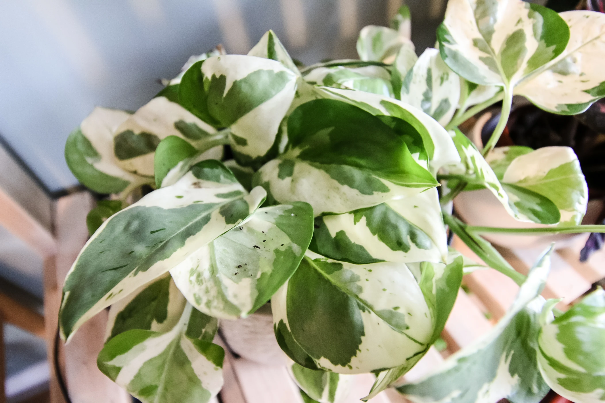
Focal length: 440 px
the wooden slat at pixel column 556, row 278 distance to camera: 32.7 cm
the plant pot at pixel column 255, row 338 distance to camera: 25.0 cm
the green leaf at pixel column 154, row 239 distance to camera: 16.3 cm
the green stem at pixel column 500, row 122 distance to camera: 23.2 cm
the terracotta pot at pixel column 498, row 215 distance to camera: 30.8 cm
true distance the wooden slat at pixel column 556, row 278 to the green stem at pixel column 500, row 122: 16.1 cm
